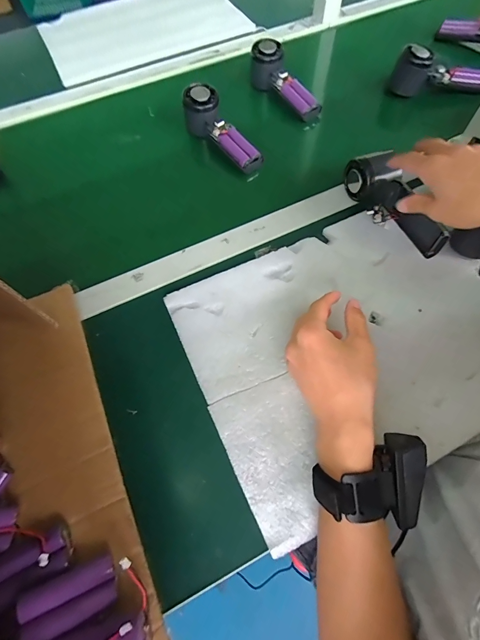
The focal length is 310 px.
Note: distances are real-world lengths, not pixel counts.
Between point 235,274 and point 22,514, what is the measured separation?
31.2cm

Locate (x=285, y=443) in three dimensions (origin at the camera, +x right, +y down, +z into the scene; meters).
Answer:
(0.044, 0.119, 0.304)

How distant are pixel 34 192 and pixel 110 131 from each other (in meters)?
0.173

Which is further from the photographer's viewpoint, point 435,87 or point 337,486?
point 435,87

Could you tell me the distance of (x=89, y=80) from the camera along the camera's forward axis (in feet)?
1.958

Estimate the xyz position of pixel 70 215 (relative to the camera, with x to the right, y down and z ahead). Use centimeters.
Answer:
(-31.3, -19.4, 58.3)

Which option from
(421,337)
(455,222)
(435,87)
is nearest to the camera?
(455,222)

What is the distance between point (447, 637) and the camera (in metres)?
0.211

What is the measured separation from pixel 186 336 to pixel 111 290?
125 mm

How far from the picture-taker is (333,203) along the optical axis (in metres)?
0.444

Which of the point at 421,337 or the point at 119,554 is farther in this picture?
the point at 421,337

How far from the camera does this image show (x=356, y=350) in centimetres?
27.2

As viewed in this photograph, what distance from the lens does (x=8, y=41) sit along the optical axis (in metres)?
0.675

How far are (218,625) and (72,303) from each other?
928mm

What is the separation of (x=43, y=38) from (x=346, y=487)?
957mm

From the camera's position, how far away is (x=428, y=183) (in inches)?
12.30

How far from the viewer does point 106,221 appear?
0.602 metres

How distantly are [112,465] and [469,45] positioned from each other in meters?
0.925

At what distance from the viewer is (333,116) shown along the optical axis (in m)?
0.577

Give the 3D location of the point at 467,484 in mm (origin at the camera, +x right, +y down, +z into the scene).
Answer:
(204, 148, 283)

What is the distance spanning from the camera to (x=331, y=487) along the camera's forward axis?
0.236m

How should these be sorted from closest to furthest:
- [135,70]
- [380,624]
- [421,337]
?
1. [380,624]
2. [421,337]
3. [135,70]

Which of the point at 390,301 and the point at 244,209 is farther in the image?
the point at 244,209
